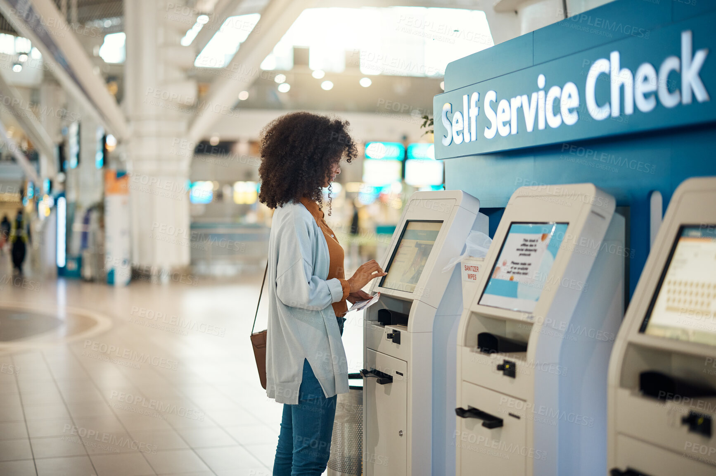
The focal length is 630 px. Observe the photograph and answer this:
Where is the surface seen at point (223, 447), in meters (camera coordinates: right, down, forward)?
(-0.78, 1.22, 3.63)

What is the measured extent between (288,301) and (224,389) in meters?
2.95

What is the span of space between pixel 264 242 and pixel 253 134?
3678 millimetres

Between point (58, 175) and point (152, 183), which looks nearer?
point (152, 183)

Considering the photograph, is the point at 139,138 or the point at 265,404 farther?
the point at 139,138

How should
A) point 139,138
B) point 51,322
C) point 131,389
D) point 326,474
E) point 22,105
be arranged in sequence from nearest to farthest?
point 326,474
point 131,389
point 51,322
point 139,138
point 22,105

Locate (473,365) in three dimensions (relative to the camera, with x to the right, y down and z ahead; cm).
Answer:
(39, 43, 212)

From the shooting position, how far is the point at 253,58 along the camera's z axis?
9.80 m

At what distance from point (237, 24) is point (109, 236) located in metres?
5.80

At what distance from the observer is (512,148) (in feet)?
8.34

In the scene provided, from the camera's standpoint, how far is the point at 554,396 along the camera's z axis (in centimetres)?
190

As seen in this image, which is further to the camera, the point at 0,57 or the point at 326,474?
the point at 0,57

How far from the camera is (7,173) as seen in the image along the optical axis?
27109mm

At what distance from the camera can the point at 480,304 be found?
213cm

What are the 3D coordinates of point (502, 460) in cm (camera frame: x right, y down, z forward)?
(46, 72, 201)

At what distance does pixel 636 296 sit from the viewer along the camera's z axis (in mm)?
1691

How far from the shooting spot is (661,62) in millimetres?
1820

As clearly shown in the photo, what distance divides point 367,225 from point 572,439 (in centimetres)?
1557

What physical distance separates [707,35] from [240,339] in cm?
575

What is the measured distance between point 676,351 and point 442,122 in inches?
70.0

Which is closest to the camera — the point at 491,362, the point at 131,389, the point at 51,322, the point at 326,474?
the point at 491,362

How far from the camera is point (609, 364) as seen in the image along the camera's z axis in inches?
67.6

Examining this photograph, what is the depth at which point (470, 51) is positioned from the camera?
13359mm
